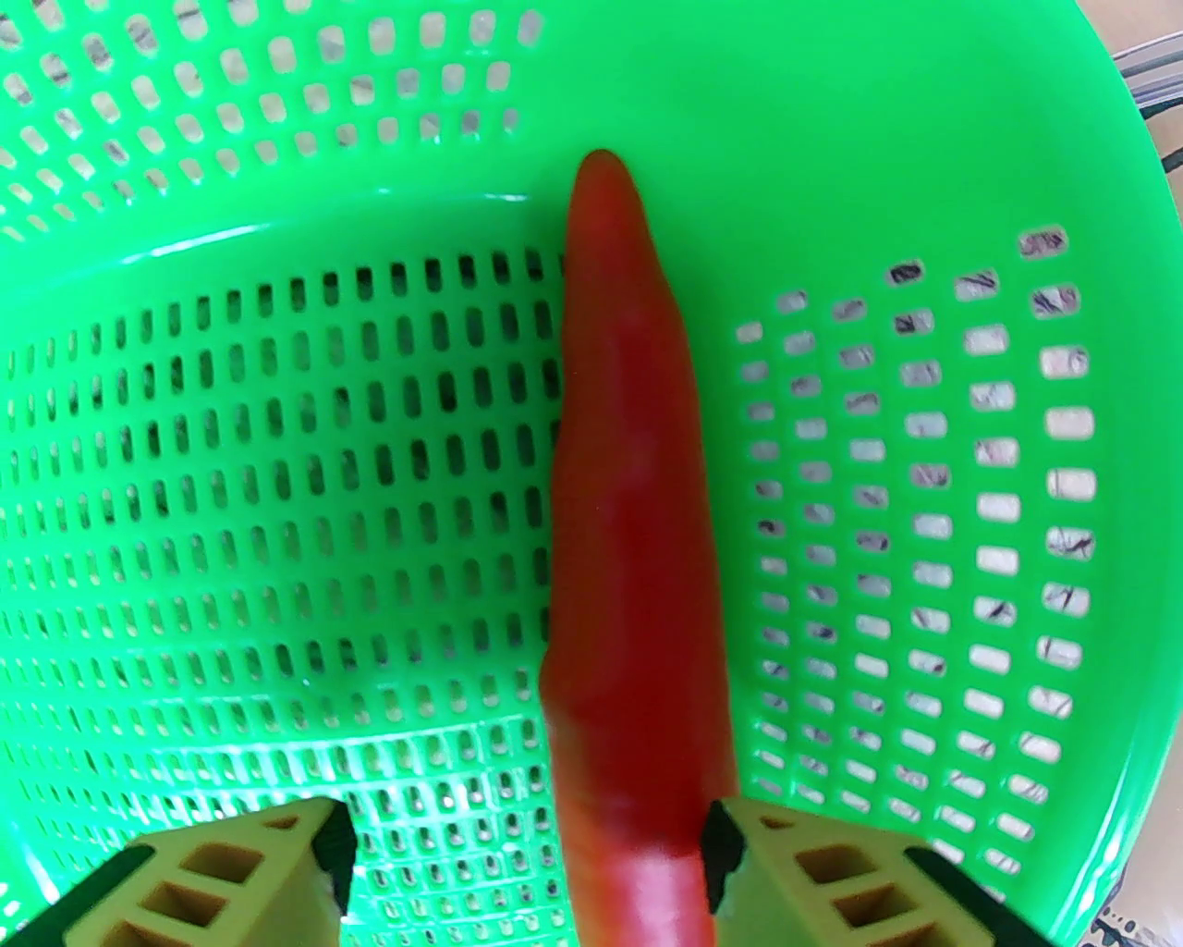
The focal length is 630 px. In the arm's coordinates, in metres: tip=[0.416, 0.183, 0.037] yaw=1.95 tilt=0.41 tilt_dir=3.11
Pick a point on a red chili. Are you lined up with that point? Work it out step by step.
Red chili: pixel (628, 509)
Where the gripper would land: (518, 705)
Gap right in the image ≈ 0.014 m
Gap up in the image ≈ 0.043 m
Image right, in the arm's axes = (cos(yaw), sin(yaw)) = (cos(1.95), sin(1.95)) = (-0.370, 0.929)
Image up, in the arm's axes = (-sin(yaw), cos(yaw)) = (-0.929, -0.370)
Move = gap right × image right + gap up × image up = 0.014 × (-0.370, 0.929) + 0.043 × (-0.929, -0.370) = (-0.045, -0.003) m
Target = tip + move = (0.416, 0.183) + (-0.045, -0.003) = (0.371, 0.180) m
Length of the move = √((-0.045)² + (-0.003)²) = 0.045 m
Lined up (within 0.02 m)? 0.045 ≥ 0.02, so no
